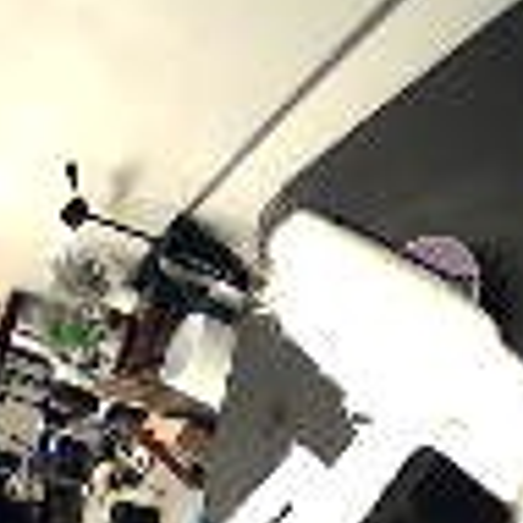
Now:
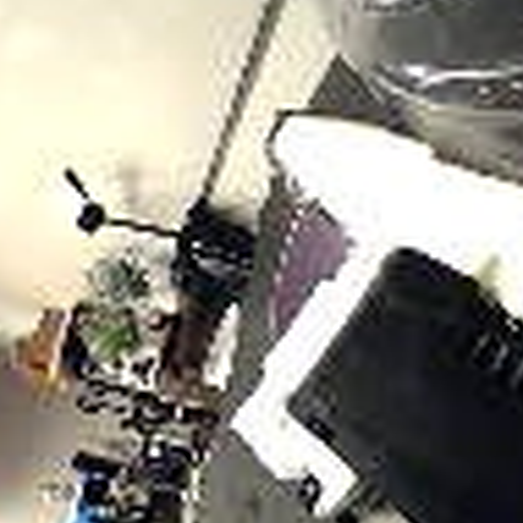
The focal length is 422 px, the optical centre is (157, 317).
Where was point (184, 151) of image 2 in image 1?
[191, 166]
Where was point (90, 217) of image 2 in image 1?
[74, 211]
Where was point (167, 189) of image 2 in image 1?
[158, 197]
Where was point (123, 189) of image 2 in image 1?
[111, 192]
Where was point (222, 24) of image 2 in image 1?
[279, 67]
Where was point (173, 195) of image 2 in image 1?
[161, 203]
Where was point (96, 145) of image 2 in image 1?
[102, 143]
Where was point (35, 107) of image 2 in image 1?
[53, 92]
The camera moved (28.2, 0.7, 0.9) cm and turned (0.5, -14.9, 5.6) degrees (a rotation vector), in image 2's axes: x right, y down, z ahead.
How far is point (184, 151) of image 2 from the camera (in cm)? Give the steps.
Match in image 1: (191, 166)
Lens distortion: too large to triangulate
Depth by eye ~ 111.5 cm
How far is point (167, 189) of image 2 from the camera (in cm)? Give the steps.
Match in image 1: (158, 197)
Lens distortion: small
With the camera's turn undone = (158, 197) rotated by (-0.5, 14.9, -5.6) degrees = (258, 192)
Parallax in x = 258 - 167 = 91 px
Pixels from centre = 258 - 157 = 101 px
Depth = (focal length * move right - pixels from centre * move ahead) / parallax = (422 * 28.2 - 101 * 0.9) / 91 = (11900.4 - 90.9) / 91 = 11809.5 / 91 = 129.8 cm
